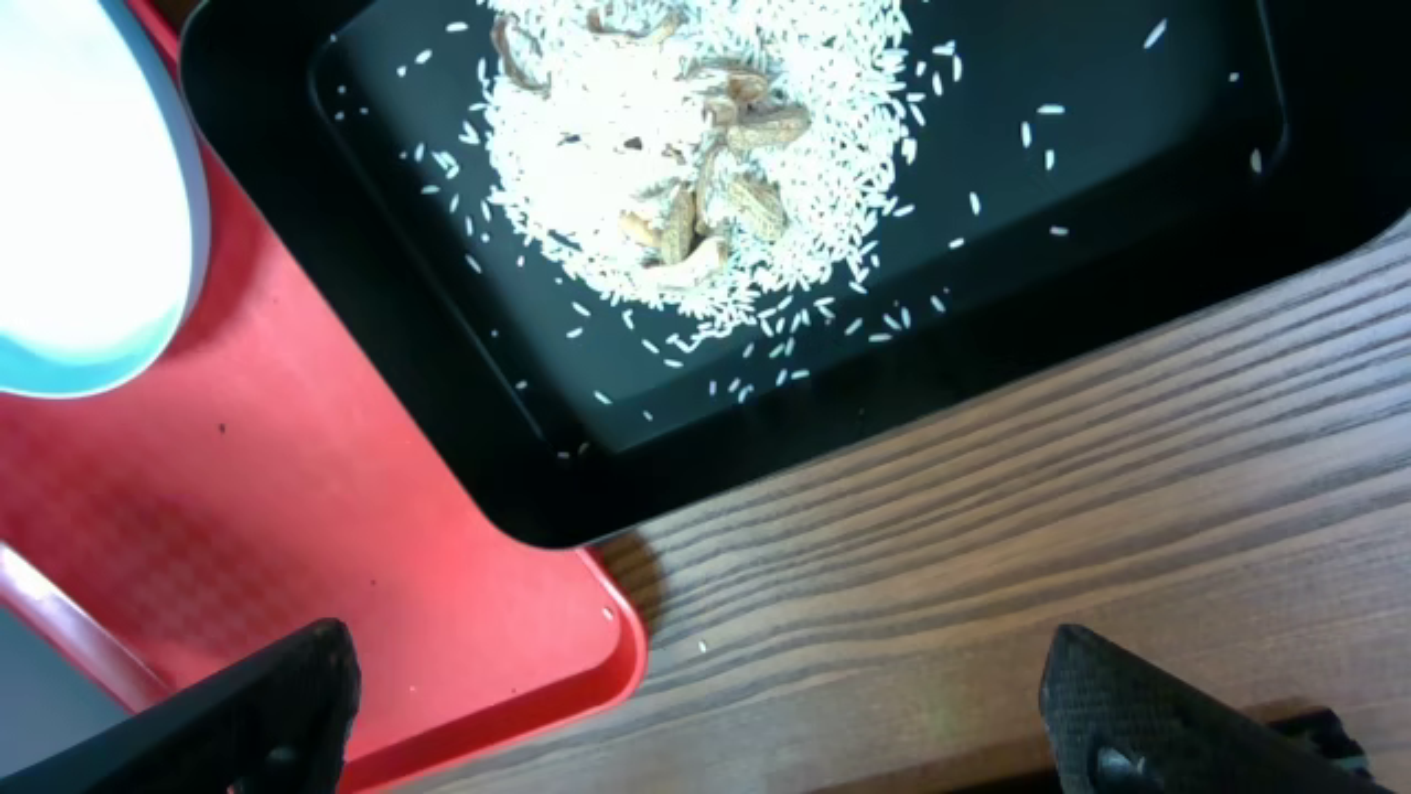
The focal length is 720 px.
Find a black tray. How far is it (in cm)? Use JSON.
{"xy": [1103, 201], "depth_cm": 20.4}
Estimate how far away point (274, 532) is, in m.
0.318
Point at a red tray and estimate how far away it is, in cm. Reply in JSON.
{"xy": [334, 576], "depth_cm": 32.4}
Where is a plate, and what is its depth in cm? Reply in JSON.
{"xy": [78, 201], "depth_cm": 25.8}
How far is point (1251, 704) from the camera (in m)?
0.273
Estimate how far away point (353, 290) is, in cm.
22.4
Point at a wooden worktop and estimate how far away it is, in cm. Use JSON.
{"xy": [993, 554], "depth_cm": 26.4}
